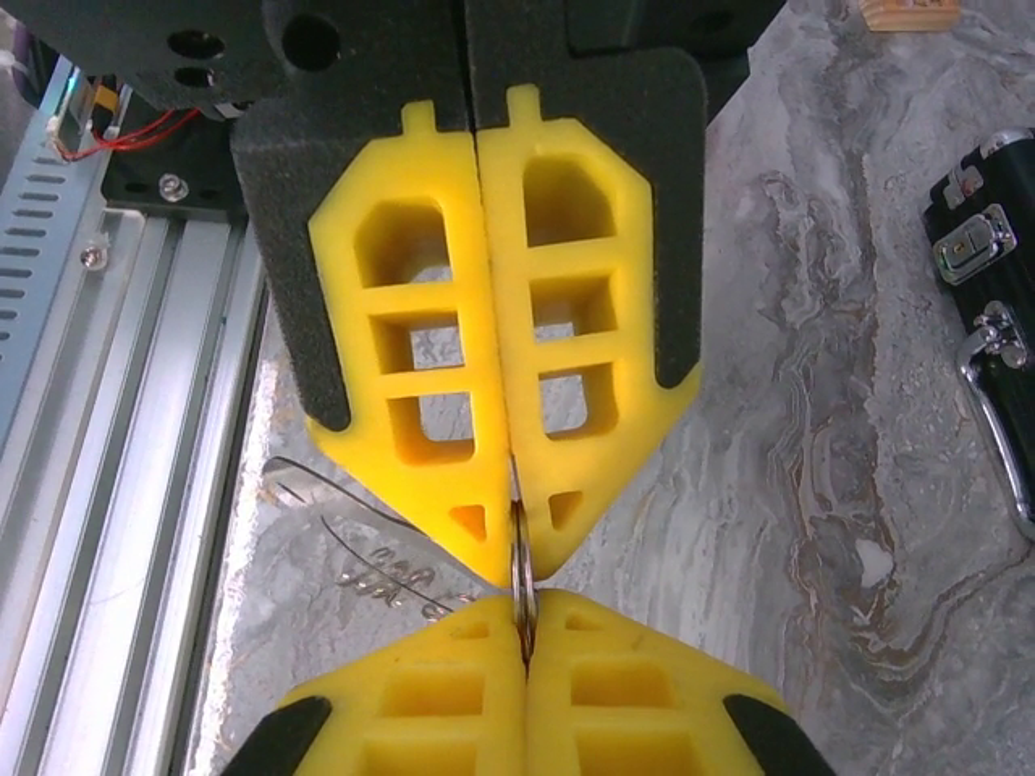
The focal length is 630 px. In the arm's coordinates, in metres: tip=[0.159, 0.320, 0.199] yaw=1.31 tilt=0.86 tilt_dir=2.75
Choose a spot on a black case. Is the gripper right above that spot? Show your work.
Black case: pixel (993, 177)
Spot straight below the gripper: (459, 649)
Gap right in the image ≈ 0.259 m
Gap up in the image ≈ 0.216 m
Image right, in the arm's axes = (cos(yaw), sin(yaw)) = (cos(1.31), sin(1.31)) = (0.258, 0.966)
Image up, in the arm's axes = (-sin(yaw), cos(yaw)) = (-0.966, 0.258)
Move = gap right × image right + gap up × image up = 0.259 × (0.258, 0.966) + 0.216 × (-0.966, 0.258) = (-0.142, 0.306) m
Target = tip + move = (0.159, 0.320) + (-0.142, 0.306) = (0.017, 0.626) m
Distance to move = √((-0.142)² + 0.306²) = 0.337 m
Lined up (within 0.02 m)? 0.337 ≥ 0.02, so no
